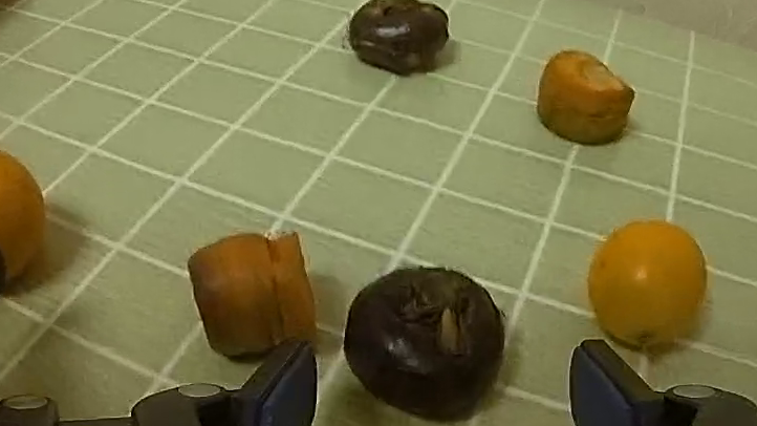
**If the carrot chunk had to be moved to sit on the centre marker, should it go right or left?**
right

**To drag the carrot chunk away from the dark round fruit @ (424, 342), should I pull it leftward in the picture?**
yes

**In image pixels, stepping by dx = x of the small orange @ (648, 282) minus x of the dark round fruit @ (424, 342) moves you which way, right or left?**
right

